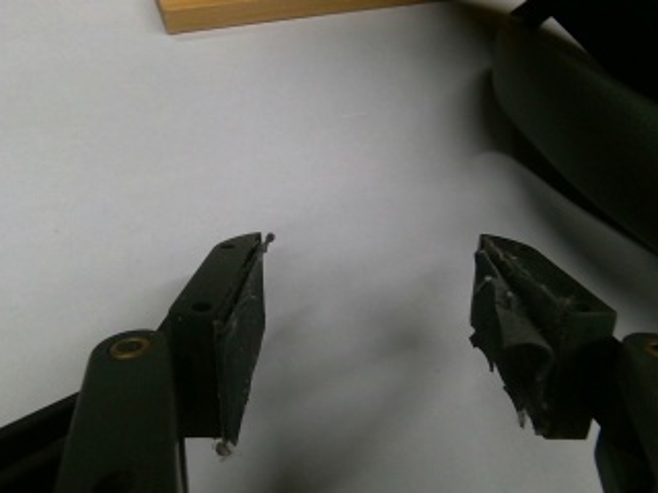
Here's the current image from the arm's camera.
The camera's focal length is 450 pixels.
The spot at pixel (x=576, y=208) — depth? approximately 15.3 cm
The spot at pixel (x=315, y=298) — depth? approximately 12.2 cm
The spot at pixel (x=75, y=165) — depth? approximately 13.3 cm
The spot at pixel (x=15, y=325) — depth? approximately 10.8 cm
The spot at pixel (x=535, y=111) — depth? approximately 13.9 cm
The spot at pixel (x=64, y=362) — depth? approximately 10.5 cm
